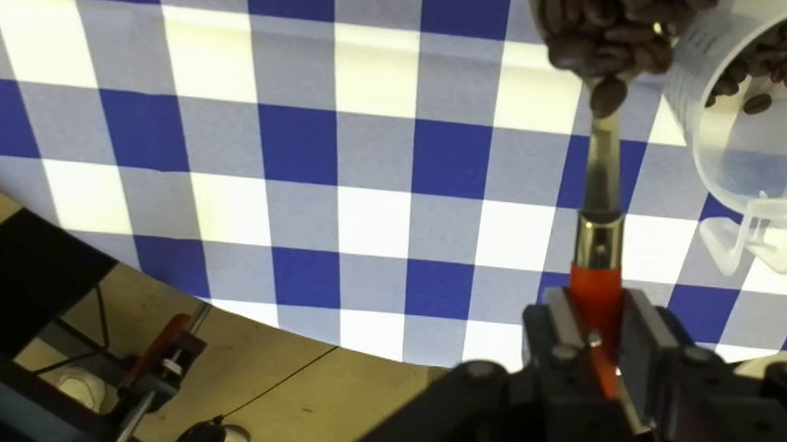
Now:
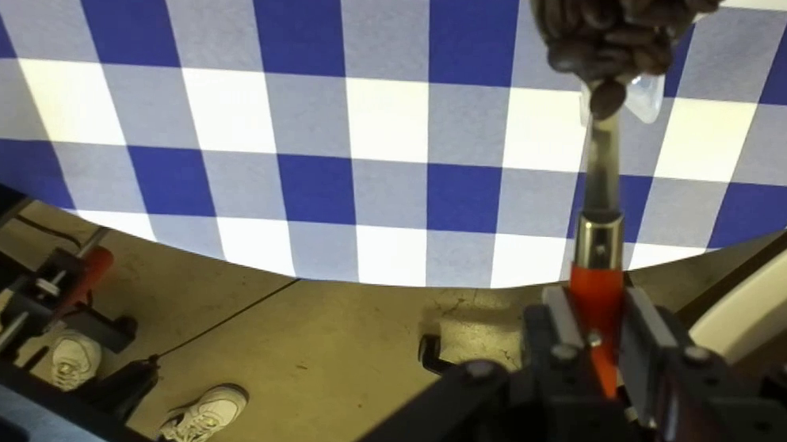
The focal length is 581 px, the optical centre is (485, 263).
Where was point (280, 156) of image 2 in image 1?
[408, 260]
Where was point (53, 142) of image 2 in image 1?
[204, 241]
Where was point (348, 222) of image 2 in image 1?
[458, 317]
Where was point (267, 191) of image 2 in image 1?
[390, 288]
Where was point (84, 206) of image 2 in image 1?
[219, 295]
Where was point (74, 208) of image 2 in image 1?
[209, 297]
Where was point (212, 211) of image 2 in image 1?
[335, 304]
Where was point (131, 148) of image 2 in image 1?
[274, 249]
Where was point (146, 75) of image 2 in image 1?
[303, 190]
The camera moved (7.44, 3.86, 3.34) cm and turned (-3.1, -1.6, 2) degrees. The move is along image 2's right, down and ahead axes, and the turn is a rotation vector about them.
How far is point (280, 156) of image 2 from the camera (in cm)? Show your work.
In image 1: (408, 260)
Lens distortion: small
Corrected for the turn = (408, 260) rotated by (3.1, 1.6, -2) degrees = (424, 231)
Shift in x = 424 − 280 = 144 px
Pixels from centre = 424 − 485 = -61 px
Depth = (focal length × move right − pixels from centre × move ahead) / shift = (581 × 7.44 − (-61) × 3.34) / 144 = (4322.64 − (-203.74)) / 144 = 4526.38 / 144 = 31.4 cm
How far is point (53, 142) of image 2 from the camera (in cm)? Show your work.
In image 1: (204, 241)
Lens distortion: small
Corrected for the turn = (204, 241) rotated by (3.1, 1.6, -2) degrees = (222, 219)
Shift in x = 222 − 53 = 169 px
Pixels from centre = 222 − 485 = -263 px
Depth = (focal length × move right − pixels from centre × move ahead) / shift = (581 × 7.44 − (-263) × 3.34) / 169 = (4322.64 − (-878.42)) / 169 = 5201.06 / 169 = 30.8 cm
